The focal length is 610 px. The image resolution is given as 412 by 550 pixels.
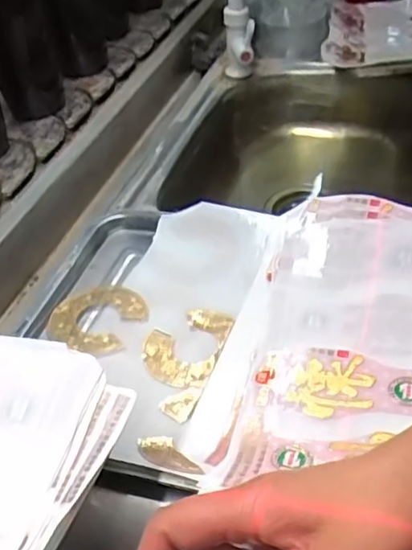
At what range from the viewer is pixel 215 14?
1.02 m

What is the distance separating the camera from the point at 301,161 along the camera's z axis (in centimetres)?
91.0

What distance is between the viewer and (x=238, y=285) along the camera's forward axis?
551mm

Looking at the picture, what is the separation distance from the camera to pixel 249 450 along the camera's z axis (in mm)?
412

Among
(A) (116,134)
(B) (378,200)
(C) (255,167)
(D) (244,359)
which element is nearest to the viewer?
(D) (244,359)

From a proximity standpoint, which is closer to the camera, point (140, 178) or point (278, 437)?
point (278, 437)

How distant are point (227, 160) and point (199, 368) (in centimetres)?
55.3

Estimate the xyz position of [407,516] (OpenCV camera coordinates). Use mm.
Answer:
(77, 93, 227)

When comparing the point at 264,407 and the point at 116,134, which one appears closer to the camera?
the point at 264,407

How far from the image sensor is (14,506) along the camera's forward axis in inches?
13.47

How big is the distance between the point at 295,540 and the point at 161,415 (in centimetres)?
22.7

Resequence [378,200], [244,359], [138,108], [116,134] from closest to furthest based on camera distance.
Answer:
[244,359] < [378,200] < [116,134] < [138,108]

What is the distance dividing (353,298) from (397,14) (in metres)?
0.74

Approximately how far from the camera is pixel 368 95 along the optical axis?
0.96 meters

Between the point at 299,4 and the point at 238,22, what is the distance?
133 mm

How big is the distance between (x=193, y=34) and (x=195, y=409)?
749 mm

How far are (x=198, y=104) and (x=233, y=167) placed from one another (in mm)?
150

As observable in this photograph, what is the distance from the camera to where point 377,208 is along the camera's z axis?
0.58 metres

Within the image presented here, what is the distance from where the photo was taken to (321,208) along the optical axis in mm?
591

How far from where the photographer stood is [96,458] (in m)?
0.35

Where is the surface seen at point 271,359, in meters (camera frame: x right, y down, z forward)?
(0.053, 0.067, 0.481)

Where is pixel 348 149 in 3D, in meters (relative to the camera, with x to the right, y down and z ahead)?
(0.203, -0.175, 0.875)

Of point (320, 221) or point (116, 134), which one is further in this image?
point (116, 134)
